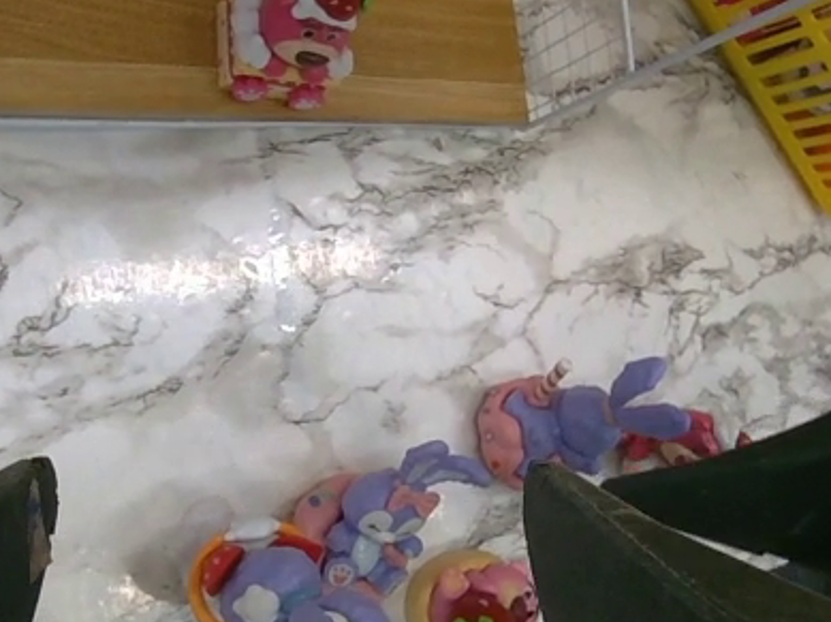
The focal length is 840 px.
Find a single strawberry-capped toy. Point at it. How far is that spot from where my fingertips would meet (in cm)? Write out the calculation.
Where the fingertips would meet: at (285, 479), depth: about 14.9 cm
Single strawberry-capped toy: at (300, 26), depth: about 31.6 cm
Forward = object depth - fingertip depth = 31.6 - 14.9 = 16.7 cm
Right of the fingertips: about -0.2 cm
Down from the fingertips: about -15.0 cm
Distance = sqrt(forward^2 + right^2 + down^2) = sqrt(16.7^2 + (-0.2)^2 + (-15.0)^2) = 22.4 cm
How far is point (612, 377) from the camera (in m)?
0.476
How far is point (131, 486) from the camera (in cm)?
34.1
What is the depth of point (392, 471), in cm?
34.9
